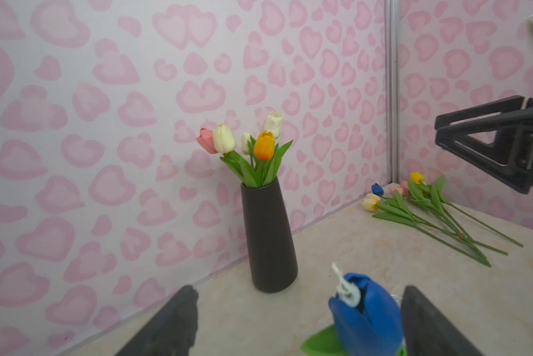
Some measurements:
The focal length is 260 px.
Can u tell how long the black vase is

20.4 centimeters

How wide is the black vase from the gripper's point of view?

8.5 centimeters

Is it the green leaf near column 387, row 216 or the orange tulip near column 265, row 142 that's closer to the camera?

the orange tulip

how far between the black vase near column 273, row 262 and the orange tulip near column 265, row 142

23.7 centimeters

